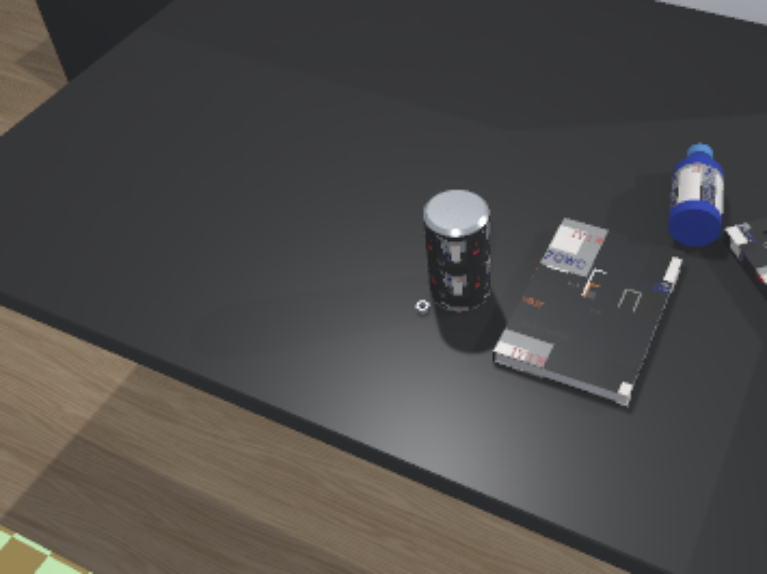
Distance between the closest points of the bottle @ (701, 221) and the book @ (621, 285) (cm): 2.3 cm
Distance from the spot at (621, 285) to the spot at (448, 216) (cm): 20.7 cm
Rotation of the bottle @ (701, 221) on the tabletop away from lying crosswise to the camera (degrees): 74 deg
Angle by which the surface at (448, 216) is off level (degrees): 1 deg
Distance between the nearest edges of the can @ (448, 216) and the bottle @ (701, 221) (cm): 20.8 cm
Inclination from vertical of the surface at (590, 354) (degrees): 90 deg
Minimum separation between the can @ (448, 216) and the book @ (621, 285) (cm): 3.7 cm
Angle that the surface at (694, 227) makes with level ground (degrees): 90 deg
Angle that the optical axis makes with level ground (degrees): 48 deg
